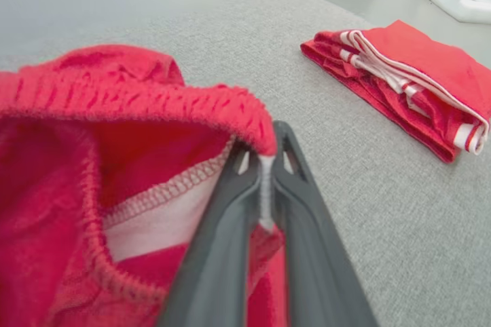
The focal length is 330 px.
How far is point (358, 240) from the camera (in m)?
0.194
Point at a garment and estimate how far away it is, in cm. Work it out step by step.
Location: (438, 93)
Opposite edges: (357, 30), (488, 130)
Size in pixels = sqrt((488 - 357)^2 + (130 - 30)^2) = 165 px
Physical size: about 13.1 cm
Depth = focal length * physical size / size in pixels = 330 * 13.1 / 165 = 26.2 cm
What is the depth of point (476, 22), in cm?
168.3
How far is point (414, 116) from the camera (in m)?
0.282
